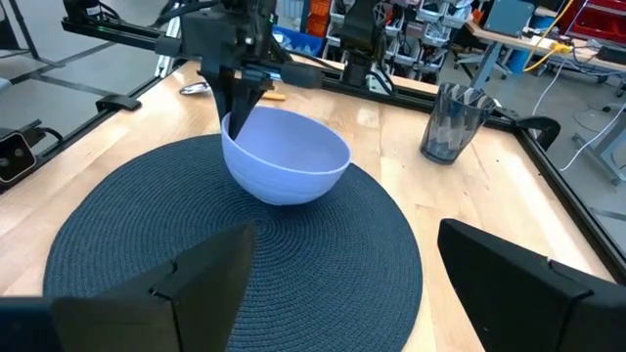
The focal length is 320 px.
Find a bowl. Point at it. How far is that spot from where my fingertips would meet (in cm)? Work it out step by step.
Where the fingertips would meet: at (345, 232), depth ≈ 10.9 cm
Bowl: at (286, 154), depth ≈ 42.6 cm
Forward = object depth - fingertip depth = 42.6 - 10.9 = 31.7 cm
Right of the fingertips ≈ -4.8 cm
Down from the fingertips ≈ -5.0 cm
Distance = √(forward² + right² + down²) = √(31.7² + (-4.8)² + (-5.0)²) = 32.4 cm
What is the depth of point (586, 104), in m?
3.606
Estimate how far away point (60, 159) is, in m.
0.384
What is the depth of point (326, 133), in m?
0.406
